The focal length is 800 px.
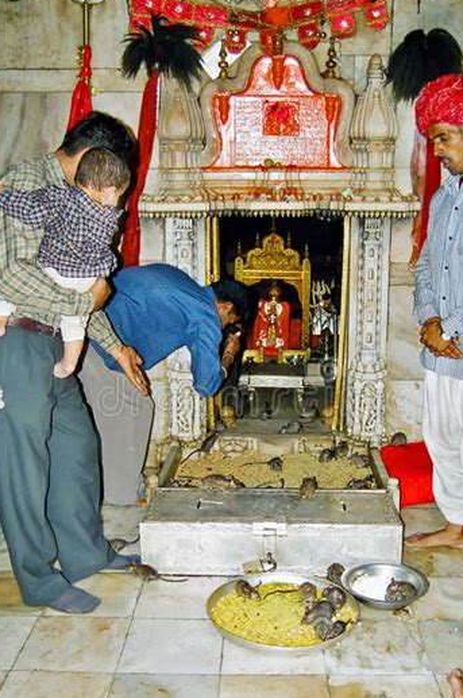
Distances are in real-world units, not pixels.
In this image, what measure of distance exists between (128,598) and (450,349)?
209 centimetres

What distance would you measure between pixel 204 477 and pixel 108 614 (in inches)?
49.6

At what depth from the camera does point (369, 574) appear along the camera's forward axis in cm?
414

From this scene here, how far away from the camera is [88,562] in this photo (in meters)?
4.32

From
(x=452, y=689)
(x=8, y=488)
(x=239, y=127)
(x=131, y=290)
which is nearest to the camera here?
(x=452, y=689)

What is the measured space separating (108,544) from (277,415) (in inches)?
78.5

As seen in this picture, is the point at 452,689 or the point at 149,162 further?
the point at 149,162

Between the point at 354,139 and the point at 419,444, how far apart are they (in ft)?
7.40

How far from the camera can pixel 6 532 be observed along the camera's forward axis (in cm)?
389

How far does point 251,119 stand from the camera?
5.73m

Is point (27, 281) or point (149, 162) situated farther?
point (149, 162)

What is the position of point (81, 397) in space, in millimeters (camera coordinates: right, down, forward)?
(-801, 261, 4327)

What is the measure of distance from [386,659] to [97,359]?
7.94 ft

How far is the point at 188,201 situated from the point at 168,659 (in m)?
3.12

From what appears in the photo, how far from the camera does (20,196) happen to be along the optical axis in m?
3.59

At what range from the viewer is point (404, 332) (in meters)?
5.93

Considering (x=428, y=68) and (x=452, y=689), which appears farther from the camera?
(x=428, y=68)

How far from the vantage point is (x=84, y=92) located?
5.59 metres

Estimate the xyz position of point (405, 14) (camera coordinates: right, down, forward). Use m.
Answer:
(1.18, -2.26, 5.50)

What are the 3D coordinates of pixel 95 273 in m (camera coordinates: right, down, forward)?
(-0.62, -0.34, 3.71)

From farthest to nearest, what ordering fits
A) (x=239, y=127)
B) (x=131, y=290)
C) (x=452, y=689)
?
1. (x=239, y=127)
2. (x=131, y=290)
3. (x=452, y=689)

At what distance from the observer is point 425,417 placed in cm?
446

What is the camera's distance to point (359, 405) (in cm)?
592
